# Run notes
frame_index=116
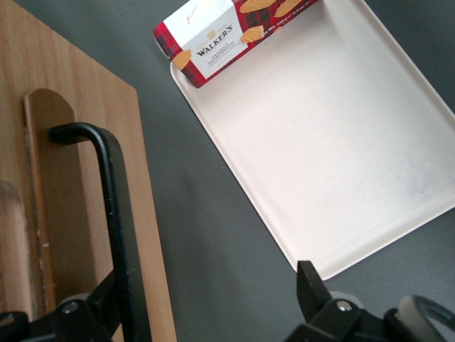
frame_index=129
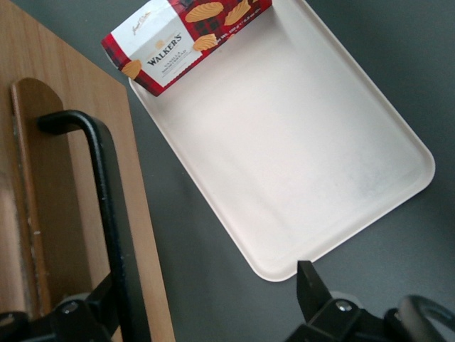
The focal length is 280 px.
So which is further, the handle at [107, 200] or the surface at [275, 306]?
the surface at [275, 306]

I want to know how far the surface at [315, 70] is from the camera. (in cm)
37 centimetres

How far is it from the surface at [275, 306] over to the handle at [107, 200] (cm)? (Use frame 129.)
32 centimetres

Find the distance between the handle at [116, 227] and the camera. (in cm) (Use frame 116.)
12 centimetres

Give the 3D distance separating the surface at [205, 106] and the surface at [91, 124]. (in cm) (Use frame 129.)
27 centimetres

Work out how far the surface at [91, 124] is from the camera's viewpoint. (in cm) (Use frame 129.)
13 centimetres

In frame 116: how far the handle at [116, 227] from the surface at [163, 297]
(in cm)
13 centimetres

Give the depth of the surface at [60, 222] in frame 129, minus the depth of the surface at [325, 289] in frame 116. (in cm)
3 centimetres

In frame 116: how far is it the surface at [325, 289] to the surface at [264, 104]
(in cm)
31 centimetres

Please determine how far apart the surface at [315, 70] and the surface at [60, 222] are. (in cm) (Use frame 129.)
35 centimetres

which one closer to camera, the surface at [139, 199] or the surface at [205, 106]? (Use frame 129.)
the surface at [139, 199]

